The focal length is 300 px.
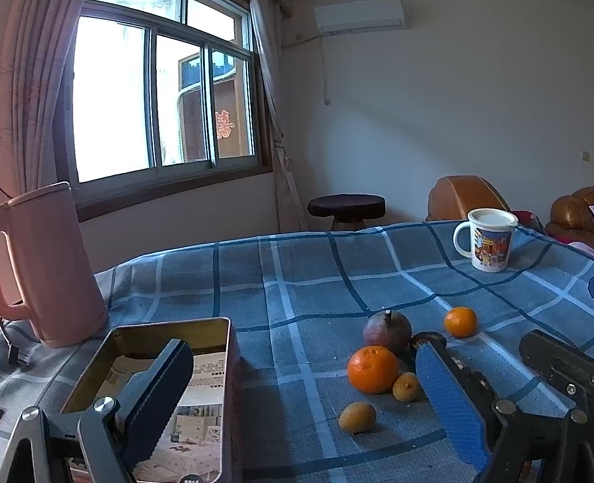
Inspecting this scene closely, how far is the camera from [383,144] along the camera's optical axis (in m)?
2.462

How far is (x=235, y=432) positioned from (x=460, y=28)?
9.912 feet

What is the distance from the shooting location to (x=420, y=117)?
2.254 metres

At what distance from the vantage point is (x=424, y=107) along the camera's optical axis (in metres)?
2.213

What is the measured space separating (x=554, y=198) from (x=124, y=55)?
3.385 metres

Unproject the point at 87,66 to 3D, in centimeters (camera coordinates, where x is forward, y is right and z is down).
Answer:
(94.1, -97.1, -83.3)

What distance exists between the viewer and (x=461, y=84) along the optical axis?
6.594 feet

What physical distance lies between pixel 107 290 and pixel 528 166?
2.927 metres

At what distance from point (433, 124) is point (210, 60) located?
1856mm

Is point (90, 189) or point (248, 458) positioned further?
point (90, 189)

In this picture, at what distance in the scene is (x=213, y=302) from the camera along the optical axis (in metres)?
0.432

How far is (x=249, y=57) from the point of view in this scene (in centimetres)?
217.0

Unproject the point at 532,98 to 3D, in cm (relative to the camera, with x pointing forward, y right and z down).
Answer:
(176.4, 205.5, -131.0)

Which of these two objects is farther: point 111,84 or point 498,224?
point 111,84

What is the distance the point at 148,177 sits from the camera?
1.397 metres

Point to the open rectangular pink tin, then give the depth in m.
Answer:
(223, 415), 0.173 m

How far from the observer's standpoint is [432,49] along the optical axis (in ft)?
6.567

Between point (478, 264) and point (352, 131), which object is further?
point (352, 131)
